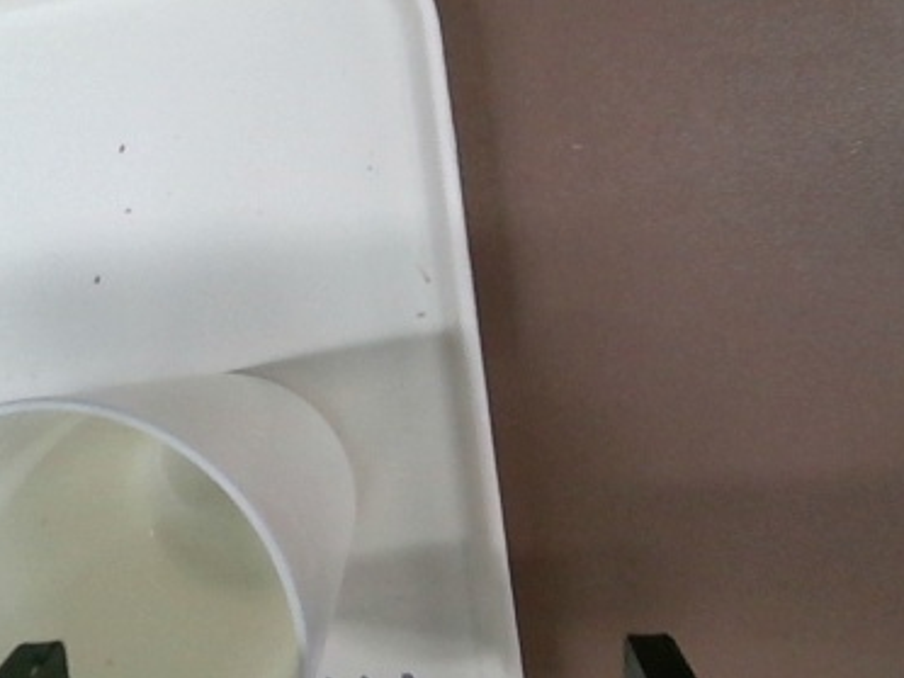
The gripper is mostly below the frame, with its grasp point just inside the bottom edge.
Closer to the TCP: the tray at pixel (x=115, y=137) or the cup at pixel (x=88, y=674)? the cup
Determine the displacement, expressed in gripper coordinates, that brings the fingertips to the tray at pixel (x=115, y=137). left by 5.7 cm, up by 9.4 cm, forward by 6.7 cm
